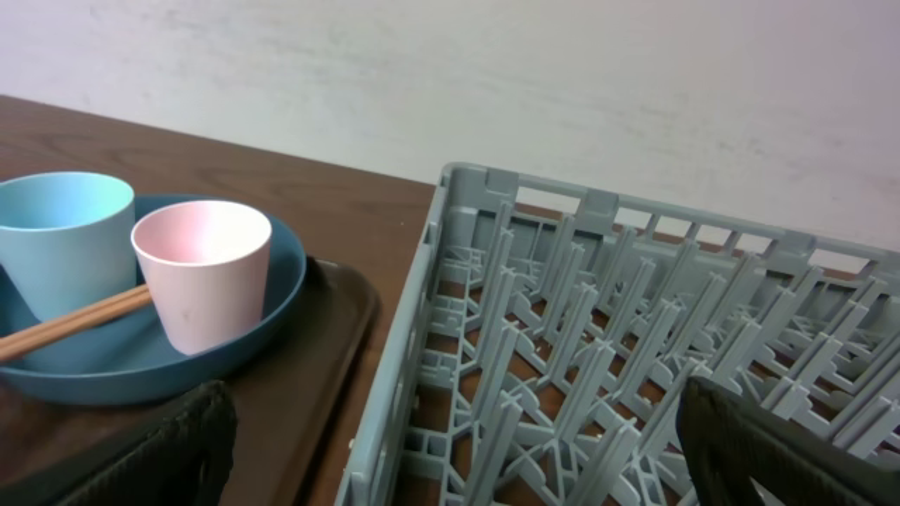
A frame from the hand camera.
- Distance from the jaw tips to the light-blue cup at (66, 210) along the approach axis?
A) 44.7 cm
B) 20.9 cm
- B) 20.9 cm
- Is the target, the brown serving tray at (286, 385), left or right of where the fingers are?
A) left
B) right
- A) left
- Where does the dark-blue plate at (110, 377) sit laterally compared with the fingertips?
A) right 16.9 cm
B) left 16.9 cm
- B) left 16.9 cm
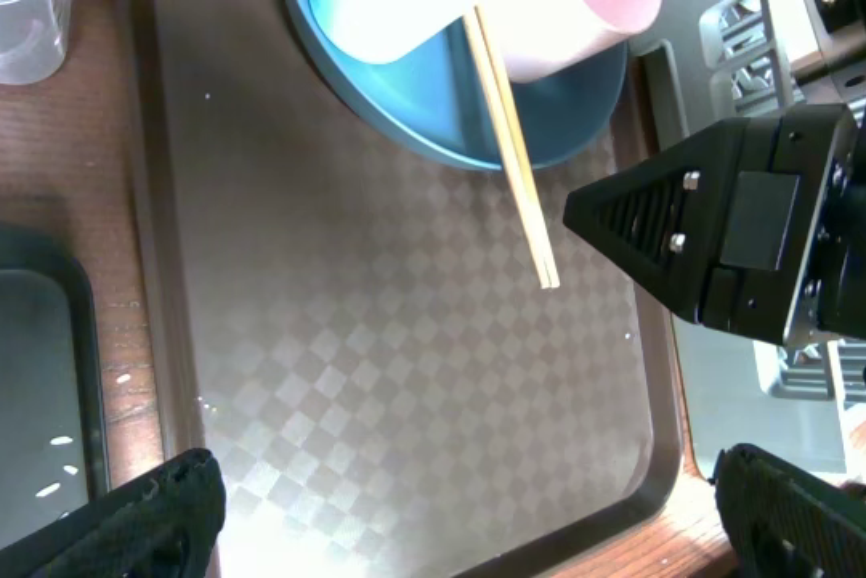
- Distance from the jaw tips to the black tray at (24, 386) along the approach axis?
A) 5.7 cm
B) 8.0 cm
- B) 8.0 cm
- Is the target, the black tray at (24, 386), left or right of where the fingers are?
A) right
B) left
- B) left
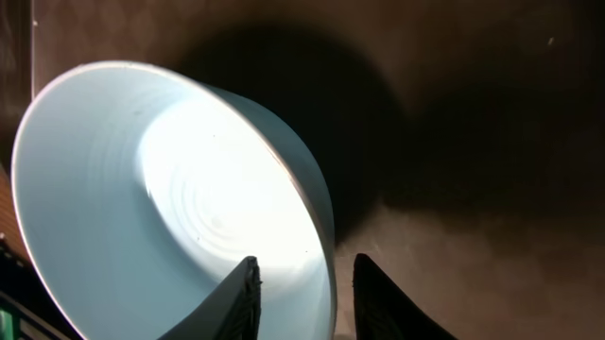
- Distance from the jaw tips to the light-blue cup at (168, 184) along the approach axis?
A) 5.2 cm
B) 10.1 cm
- A) 5.2 cm
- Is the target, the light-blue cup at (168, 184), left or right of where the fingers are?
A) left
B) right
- A) left
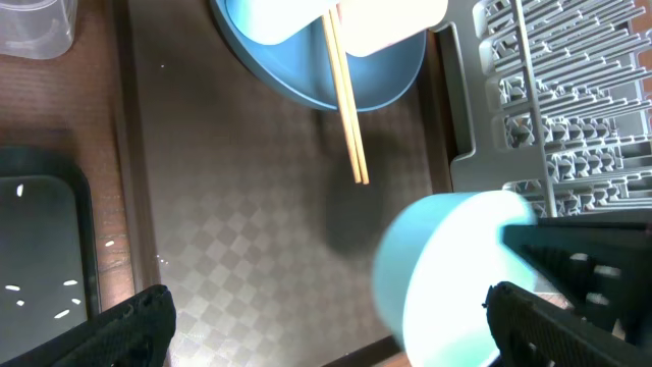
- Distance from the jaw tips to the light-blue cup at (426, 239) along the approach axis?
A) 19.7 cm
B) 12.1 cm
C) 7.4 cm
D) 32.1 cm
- C) 7.4 cm
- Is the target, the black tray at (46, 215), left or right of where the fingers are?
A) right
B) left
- B) left
